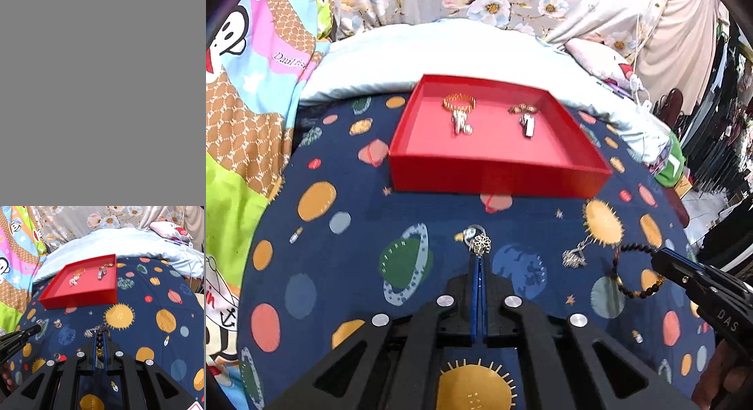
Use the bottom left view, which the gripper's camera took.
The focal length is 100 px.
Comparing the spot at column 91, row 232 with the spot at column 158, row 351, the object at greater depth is the spot at column 91, row 232.
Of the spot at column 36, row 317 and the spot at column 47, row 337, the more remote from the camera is the spot at column 36, row 317.
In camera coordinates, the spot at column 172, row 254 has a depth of 13 inches.
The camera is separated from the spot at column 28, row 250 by 22 inches.
